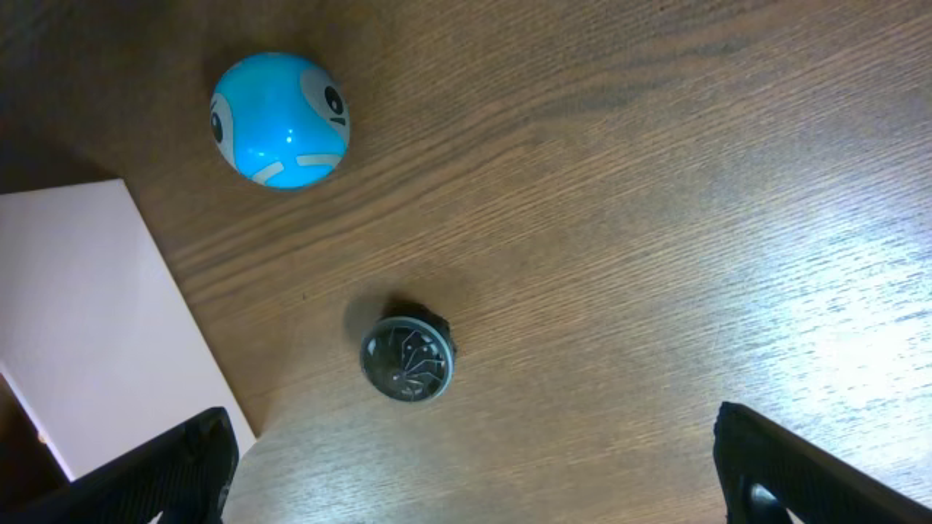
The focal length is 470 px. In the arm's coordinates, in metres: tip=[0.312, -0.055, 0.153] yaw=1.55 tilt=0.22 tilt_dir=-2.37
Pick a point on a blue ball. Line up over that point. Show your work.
Blue ball: pixel (280, 111)
Where the gripper would land: (512, 243)
Error right in the image ~ -0.094 m
Error up in the image ~ 0.066 m
Image right, in the arm's axes = (cos(yaw), sin(yaw)) = (cos(1.55), sin(1.55)) = (0.021, 1.000)
Image up, in the arm's axes = (-sin(yaw), cos(yaw)) = (-1.000, 0.021)
Move = error right * image right + error up * image up = -0.094 * (0.021, 1.000) + 0.066 * (-1.000, 0.021) = (-0.068, -0.093) m
New position = tip + move = (0.312, -0.055) + (-0.068, -0.093) = (0.244, -0.148) m
Distance to move = sqrt((-0.068)**2 + (-0.093)**2) = 0.115 m
Lined up before moving (within 0.02 m)? 0.115 >= 0.02, so no
